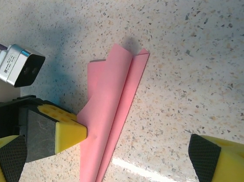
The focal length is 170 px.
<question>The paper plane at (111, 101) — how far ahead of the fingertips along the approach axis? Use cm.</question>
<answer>8.6</answer>
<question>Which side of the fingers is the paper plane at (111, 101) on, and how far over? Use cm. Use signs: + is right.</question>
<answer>+0.5</answer>
